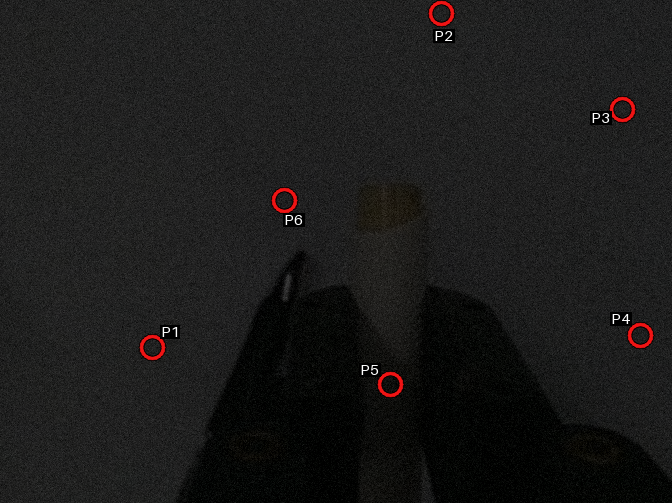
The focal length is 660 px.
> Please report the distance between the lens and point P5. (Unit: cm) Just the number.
9.5
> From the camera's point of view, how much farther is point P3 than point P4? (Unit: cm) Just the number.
2.7
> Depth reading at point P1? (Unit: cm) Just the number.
18.1
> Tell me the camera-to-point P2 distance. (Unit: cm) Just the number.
22.0
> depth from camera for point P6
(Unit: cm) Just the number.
19.6
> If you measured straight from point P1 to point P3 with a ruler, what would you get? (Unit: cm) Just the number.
15.7
